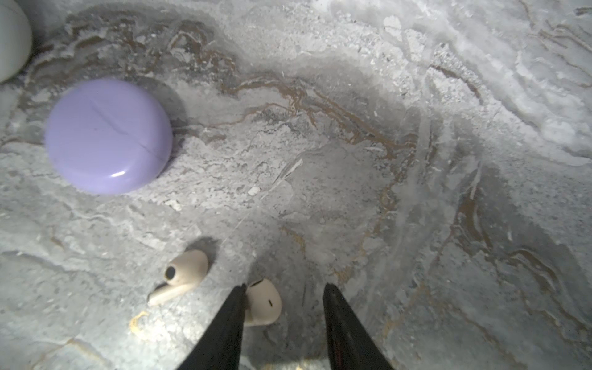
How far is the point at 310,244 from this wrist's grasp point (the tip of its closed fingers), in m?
0.028

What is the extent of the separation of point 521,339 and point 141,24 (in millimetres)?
266

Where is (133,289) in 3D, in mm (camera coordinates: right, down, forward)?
(-73, 50, 99)

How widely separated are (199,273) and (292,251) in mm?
45

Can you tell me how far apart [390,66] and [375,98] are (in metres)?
0.023

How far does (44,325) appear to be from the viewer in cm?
9.4

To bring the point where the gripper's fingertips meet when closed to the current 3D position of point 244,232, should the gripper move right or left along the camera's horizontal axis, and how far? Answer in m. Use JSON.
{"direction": "left", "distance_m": 0.020}

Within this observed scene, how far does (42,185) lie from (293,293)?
135mm

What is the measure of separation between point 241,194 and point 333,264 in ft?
0.196

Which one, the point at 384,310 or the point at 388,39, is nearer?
the point at 384,310

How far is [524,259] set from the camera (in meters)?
0.119

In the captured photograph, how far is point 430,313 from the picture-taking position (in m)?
0.110

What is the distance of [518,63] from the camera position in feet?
0.444

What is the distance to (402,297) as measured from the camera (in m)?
0.110

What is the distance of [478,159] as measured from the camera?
0.124m

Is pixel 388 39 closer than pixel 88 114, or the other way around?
pixel 88 114

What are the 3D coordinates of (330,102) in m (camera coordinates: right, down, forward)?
(0.026, -0.042, 0.120)

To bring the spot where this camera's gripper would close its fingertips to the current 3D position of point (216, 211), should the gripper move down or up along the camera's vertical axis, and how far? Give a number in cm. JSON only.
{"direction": "up", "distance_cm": 3.5}

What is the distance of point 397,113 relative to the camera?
123 mm

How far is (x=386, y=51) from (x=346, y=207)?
9.4 cm

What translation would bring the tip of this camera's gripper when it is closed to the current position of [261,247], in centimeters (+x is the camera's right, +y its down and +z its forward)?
(-1.1, -1.8, 1.3)

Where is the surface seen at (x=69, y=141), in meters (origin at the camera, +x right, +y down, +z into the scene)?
(-0.091, -0.015, 0.087)

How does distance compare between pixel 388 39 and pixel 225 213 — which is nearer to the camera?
pixel 225 213

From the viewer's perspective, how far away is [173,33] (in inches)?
4.59

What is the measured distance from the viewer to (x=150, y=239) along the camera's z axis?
103mm
